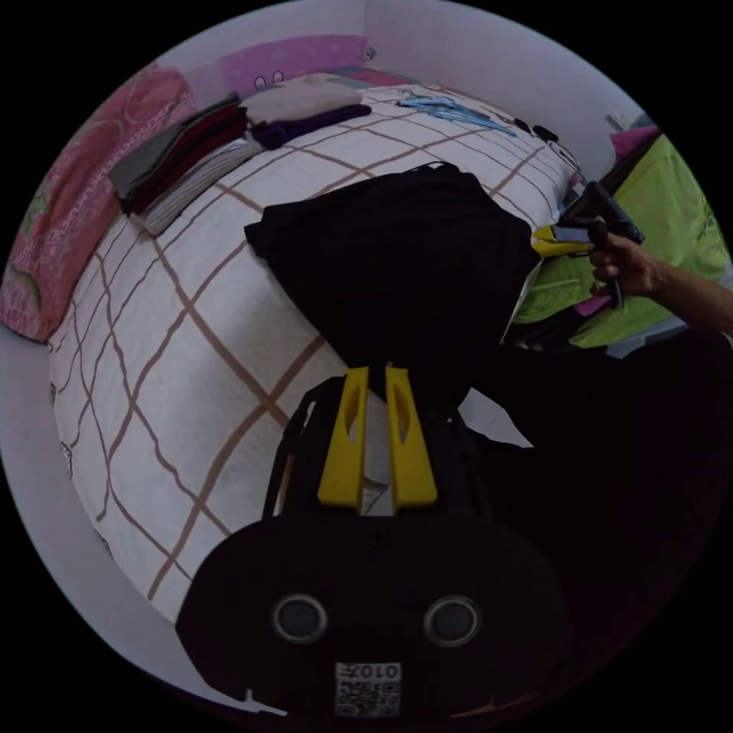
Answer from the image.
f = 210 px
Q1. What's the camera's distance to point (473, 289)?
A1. ~11.5 in

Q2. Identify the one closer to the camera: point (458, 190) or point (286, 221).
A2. point (286, 221)

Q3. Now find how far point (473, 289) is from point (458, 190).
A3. ~10.0 in

